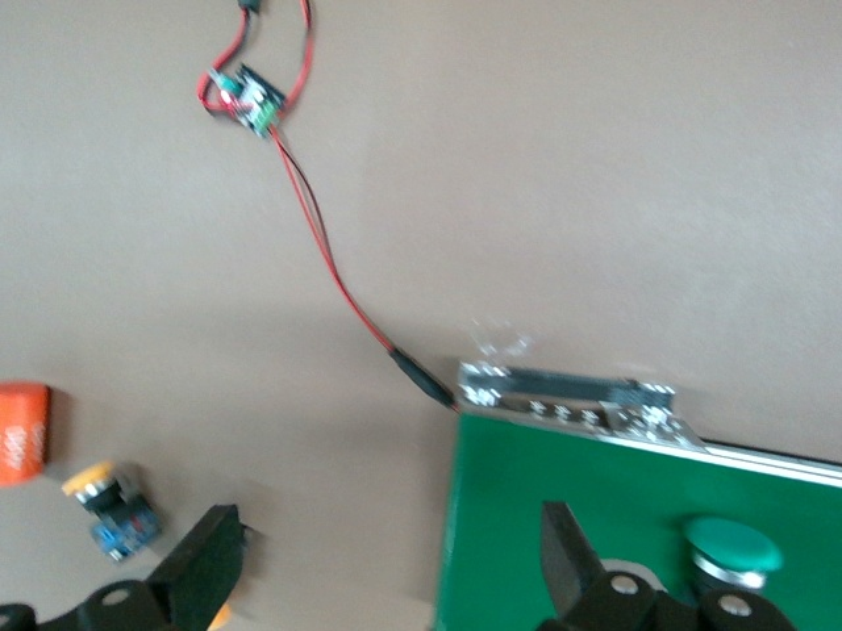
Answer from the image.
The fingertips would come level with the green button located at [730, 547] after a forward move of 83 mm.
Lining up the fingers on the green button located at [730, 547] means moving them 163 mm right and 58 mm down.
